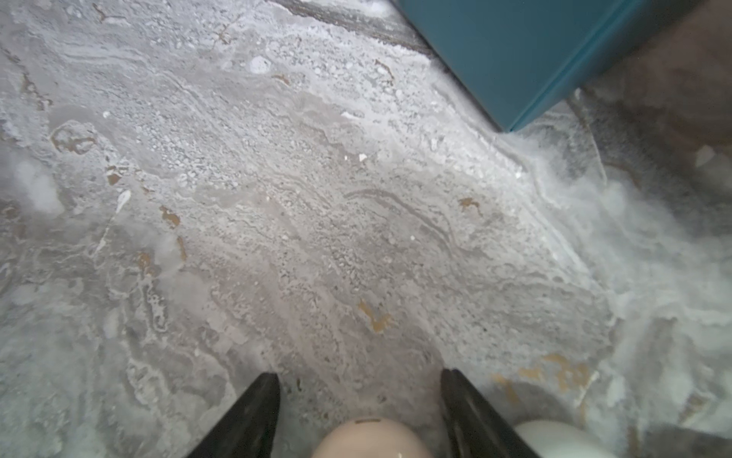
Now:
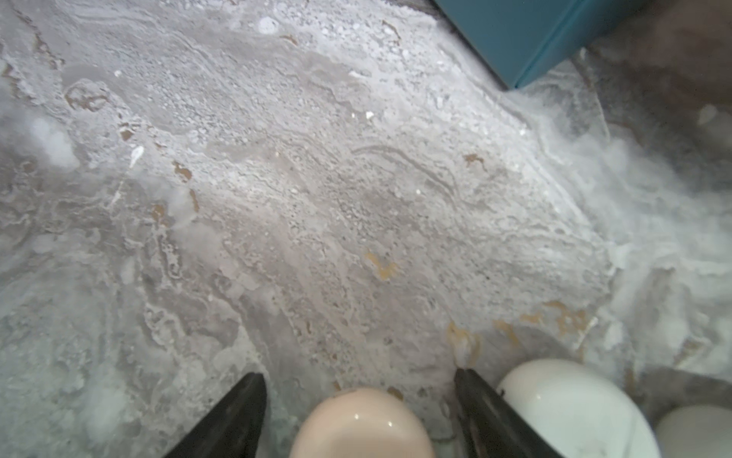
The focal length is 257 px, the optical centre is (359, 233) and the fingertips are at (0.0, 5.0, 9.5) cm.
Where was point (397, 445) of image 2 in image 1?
out of view
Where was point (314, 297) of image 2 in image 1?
[305, 351]
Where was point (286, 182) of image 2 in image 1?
[277, 228]
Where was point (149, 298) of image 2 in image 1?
[132, 353]
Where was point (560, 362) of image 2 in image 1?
[557, 424]
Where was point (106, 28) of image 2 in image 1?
[95, 68]
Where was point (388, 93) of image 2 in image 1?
[381, 134]
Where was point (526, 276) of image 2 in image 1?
[524, 327]
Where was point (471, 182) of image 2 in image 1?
[466, 228]
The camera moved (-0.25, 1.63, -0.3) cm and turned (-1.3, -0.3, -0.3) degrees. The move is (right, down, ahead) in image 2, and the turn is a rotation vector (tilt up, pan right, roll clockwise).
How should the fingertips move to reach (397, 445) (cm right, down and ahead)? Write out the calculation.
Match in image 1: out of view, so can't triangulate
Depth ≈ 7.6 cm
Right of the camera ≈ 1.1 cm
Down from the camera ≈ 5.8 cm
Offset = (right, down, depth) − fingertips = (1.1, 5.8, 7.6) − (0.0, 5.0, 9.5) = (1.1, 0.8, -1.9) cm
Would closing now pinch that exact spot? yes
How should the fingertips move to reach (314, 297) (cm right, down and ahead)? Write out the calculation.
Match in image 1: (305, 351)
Lens distortion: small
Without the rotation = (305, 351) rotated by (1.3, 0.3, 0.3) degrees = (306, 344)
Parallax in y = 344 − 297 = 47 px
Pixels from centre = 344 − 233 = 111 px
Depth = (focal length × move down − pixels from centre × move ahead) / parallax = (257 × 1.63 − 111 × (-0.3)) / 47 = (418.91 − (-33.3)) / 47 = 452.21 / 47 = 9.6 cm
Right of the camera ≈ -1.7 cm
Down from the camera ≈ 2.2 cm
Offset = (right, down, depth) − fingertips = (-1.7, 2.2, 9.6) − (0.0, 5.0, 9.5) = (-1.7, -2.8, 0.1) cm
Would closing now pinch that exact spot? no
